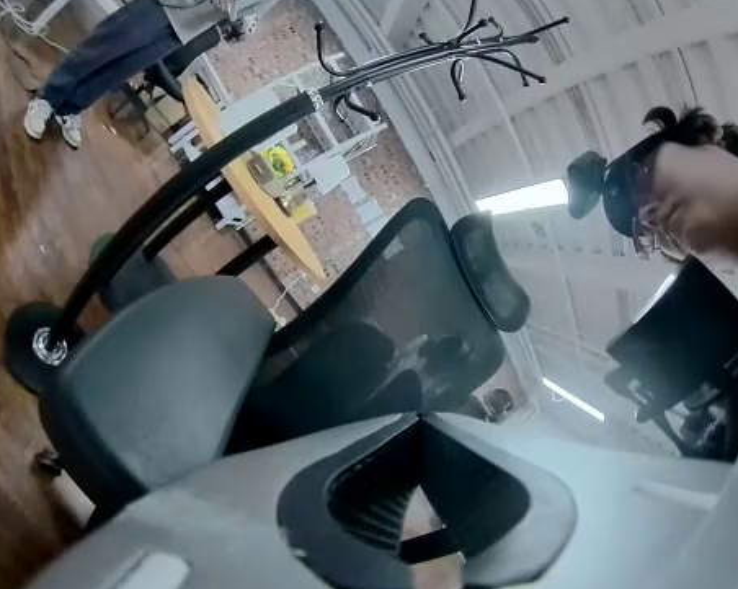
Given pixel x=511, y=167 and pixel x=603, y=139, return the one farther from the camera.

Pixel x=511, y=167

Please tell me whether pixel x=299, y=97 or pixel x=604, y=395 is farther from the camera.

Pixel x=604, y=395

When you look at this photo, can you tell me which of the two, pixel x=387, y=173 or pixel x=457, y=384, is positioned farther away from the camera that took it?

Pixel x=387, y=173

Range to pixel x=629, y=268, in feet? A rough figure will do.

5 ft

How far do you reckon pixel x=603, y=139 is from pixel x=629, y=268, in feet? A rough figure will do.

4 ft

